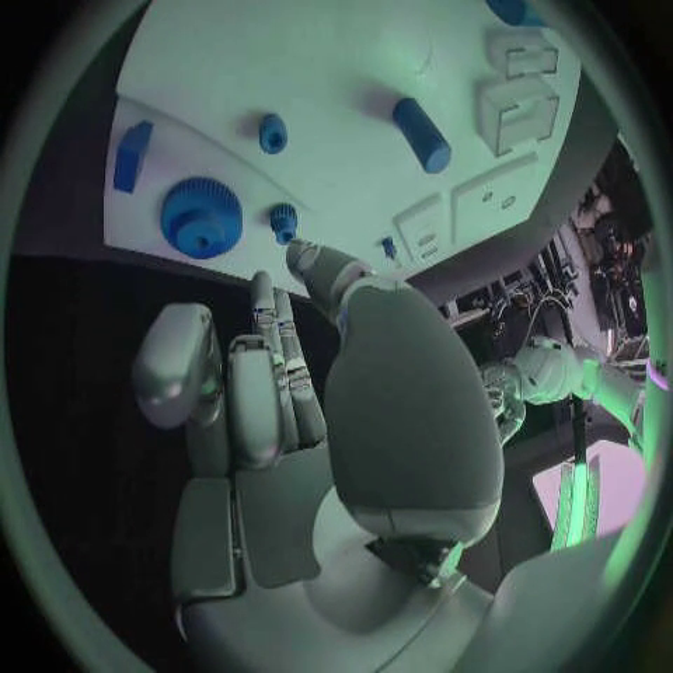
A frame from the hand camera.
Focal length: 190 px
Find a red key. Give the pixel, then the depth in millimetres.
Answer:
Not visible.
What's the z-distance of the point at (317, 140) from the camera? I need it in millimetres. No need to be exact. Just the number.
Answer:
82
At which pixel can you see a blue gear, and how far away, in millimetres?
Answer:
(202, 215), 94 mm
